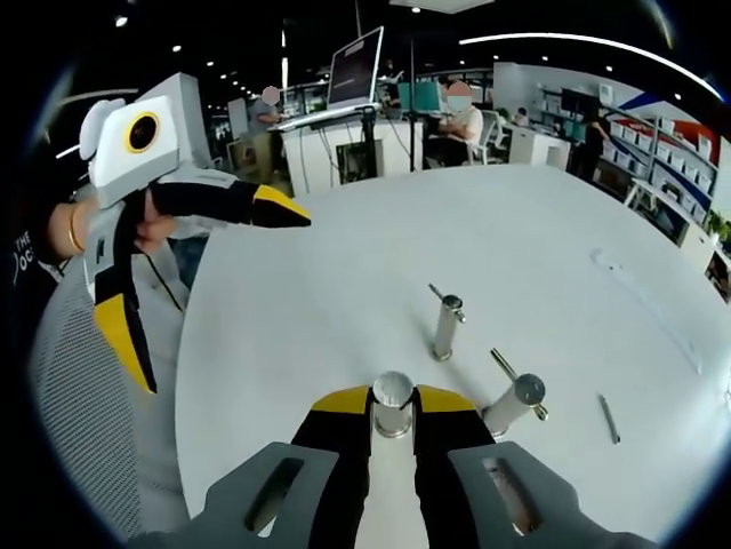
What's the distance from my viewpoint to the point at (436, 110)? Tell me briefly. The camera sees the point at (436, 110) at a depth of 142.4 centimeters.
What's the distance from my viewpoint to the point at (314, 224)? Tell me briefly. The camera sees the point at (314, 224) at a depth of 37.3 centimeters.
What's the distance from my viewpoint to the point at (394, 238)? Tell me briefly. The camera sees the point at (394, 238) at a depth of 32.7 centimeters.
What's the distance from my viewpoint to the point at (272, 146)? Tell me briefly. The camera sees the point at (272, 146) at a depth of 277.8 centimeters.
